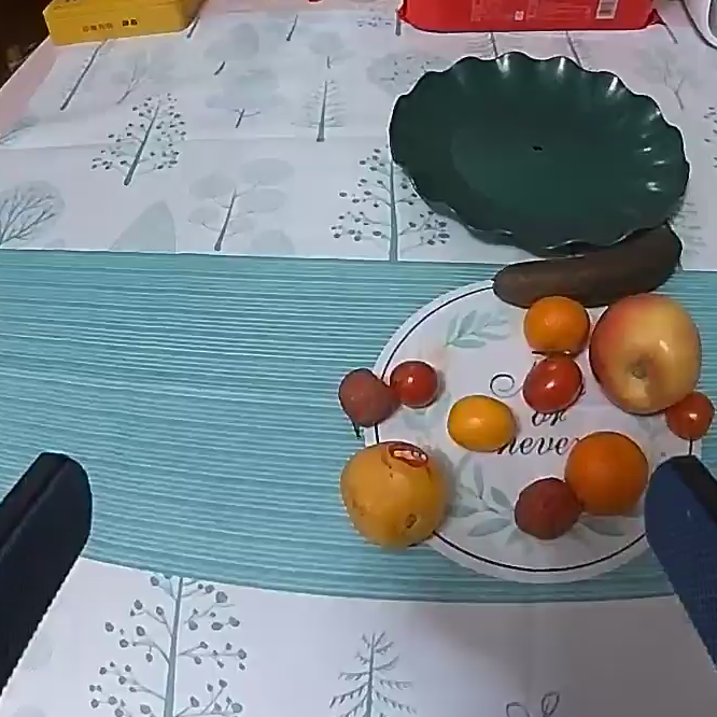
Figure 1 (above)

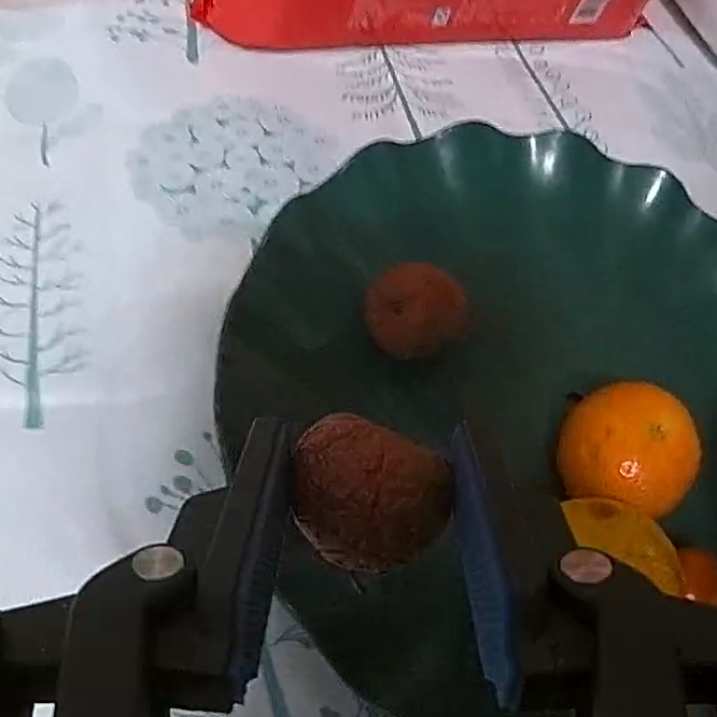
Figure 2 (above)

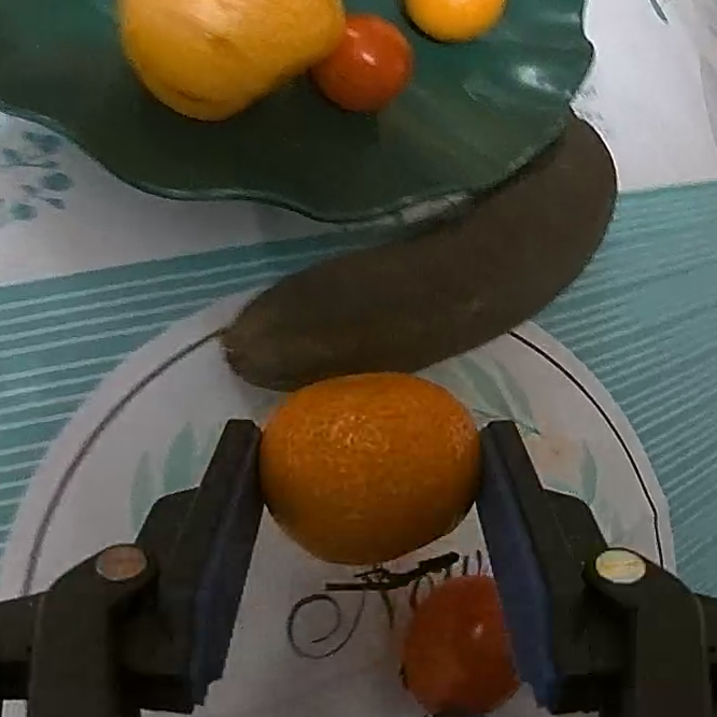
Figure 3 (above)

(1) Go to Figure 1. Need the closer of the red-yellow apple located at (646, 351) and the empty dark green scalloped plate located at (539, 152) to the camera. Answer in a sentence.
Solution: The closer one is the red-yellow apple.
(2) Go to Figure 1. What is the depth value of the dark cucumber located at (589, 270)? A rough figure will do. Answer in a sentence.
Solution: The depth is 16in.
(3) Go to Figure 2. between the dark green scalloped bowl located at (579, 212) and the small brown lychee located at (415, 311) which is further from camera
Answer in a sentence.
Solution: The dark green scalloped bowl, it's more distant.
